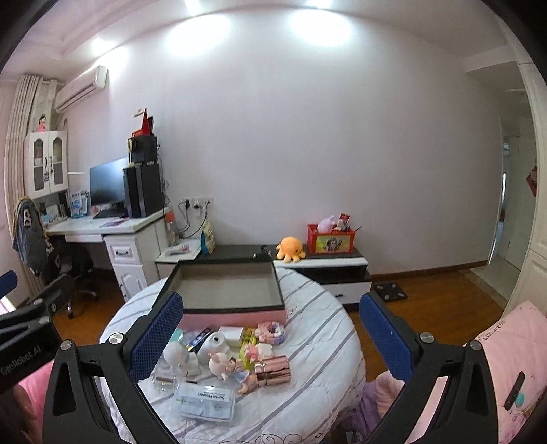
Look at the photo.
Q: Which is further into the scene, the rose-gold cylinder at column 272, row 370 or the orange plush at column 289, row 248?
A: orange plush
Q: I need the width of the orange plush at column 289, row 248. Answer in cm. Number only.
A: 16.7
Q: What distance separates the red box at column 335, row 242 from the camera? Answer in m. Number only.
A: 1.447
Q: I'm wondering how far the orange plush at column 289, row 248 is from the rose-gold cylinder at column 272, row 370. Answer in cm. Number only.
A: 111.6
